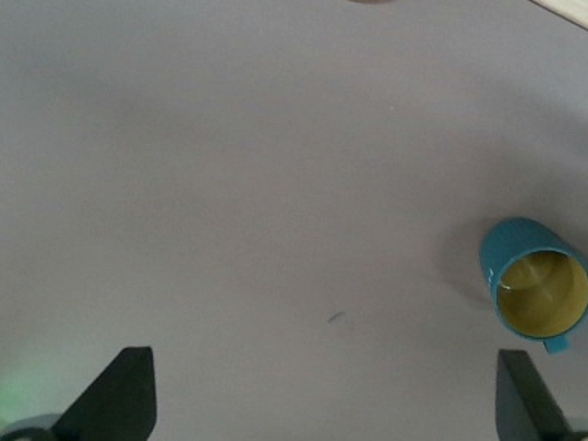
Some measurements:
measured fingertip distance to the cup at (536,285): 41.2 centimeters
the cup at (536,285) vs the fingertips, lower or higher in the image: higher
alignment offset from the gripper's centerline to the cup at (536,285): right by 17.0 centimeters; down by 8.4 centimeters
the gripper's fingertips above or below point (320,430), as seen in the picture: above
